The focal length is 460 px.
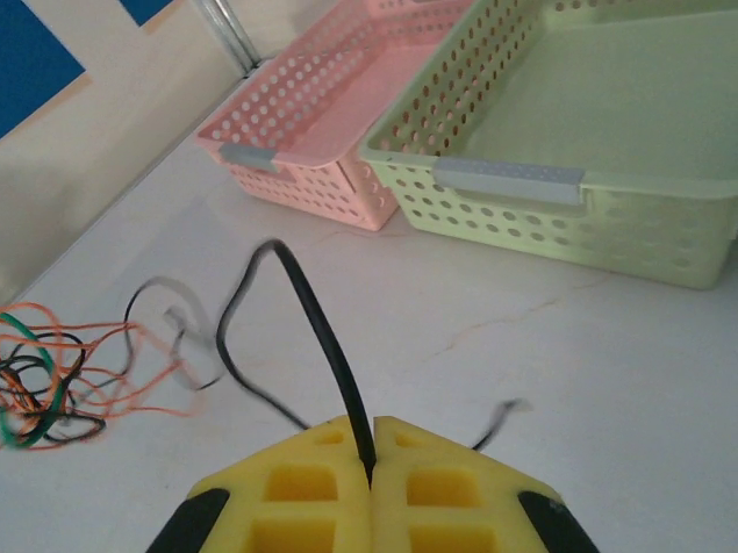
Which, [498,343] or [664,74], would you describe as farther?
[664,74]

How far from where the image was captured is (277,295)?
0.370m

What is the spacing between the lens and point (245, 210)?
0.474m

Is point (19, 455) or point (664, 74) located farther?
point (19, 455)

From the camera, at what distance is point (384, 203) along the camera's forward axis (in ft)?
1.174

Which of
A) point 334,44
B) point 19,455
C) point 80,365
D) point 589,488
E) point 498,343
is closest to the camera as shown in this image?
point 589,488

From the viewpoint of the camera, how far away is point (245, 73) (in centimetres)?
82.1

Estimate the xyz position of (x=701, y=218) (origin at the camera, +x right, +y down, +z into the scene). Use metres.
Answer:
(0.139, -0.024, 0.190)

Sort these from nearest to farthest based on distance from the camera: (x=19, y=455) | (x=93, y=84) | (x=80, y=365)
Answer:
1. (x=19, y=455)
2. (x=80, y=365)
3. (x=93, y=84)

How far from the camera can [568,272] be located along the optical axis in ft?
0.901

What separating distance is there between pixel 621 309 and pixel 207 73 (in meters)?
0.770

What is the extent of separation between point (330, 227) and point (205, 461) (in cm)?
20.6

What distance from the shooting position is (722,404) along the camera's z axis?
20.2cm

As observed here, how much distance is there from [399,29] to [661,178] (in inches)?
17.25

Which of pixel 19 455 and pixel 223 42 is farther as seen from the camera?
pixel 223 42

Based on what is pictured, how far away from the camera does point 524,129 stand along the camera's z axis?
36.6 cm

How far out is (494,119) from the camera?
389mm

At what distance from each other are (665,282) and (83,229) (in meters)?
0.756

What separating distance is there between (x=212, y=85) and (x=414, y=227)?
2.011 ft

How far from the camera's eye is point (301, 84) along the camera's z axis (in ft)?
1.637

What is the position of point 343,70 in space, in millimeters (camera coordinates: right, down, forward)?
(-30, -241, 532)

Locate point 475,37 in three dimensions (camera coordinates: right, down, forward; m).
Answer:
(0.085, -0.191, 0.363)

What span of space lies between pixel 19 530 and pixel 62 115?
551mm
